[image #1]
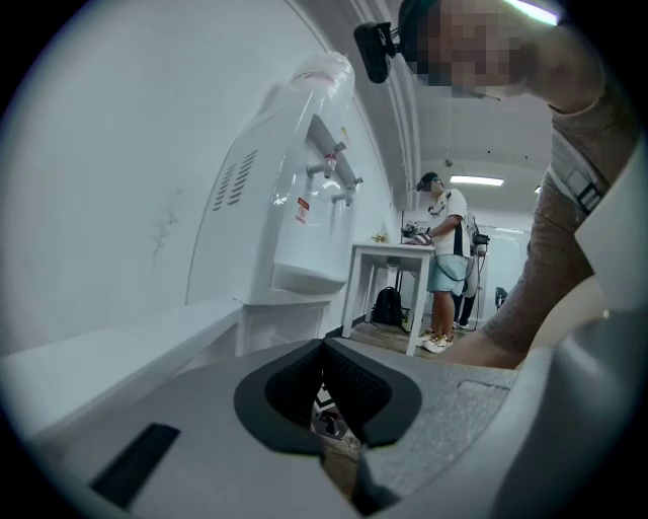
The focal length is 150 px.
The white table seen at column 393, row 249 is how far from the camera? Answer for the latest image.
The depth is 106.2 centimetres.
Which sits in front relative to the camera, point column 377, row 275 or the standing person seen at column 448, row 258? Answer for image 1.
It's the standing person seen at column 448, row 258.
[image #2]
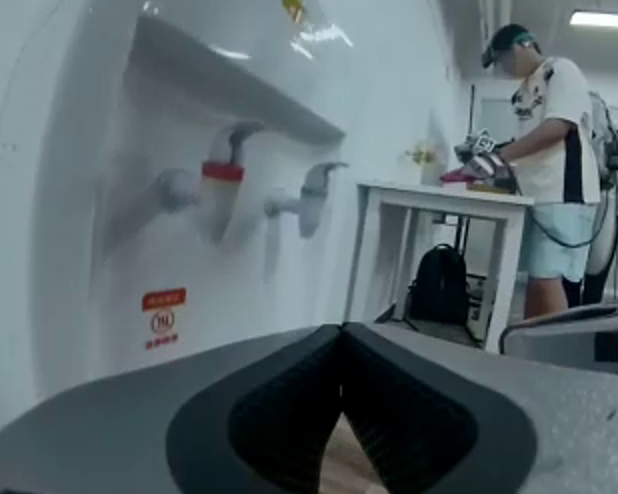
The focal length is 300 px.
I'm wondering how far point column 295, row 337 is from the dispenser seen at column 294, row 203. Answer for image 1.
37.2 centimetres or so.
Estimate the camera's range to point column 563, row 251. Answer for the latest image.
Around 95.9 centimetres.
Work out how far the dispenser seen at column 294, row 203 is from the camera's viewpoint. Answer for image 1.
The camera is 25.9 centimetres from the dispenser seen at column 294, row 203.
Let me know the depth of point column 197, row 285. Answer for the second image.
Depth: 23.7 centimetres.
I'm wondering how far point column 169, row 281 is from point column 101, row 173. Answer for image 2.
About 10.2 centimetres, straight-line.
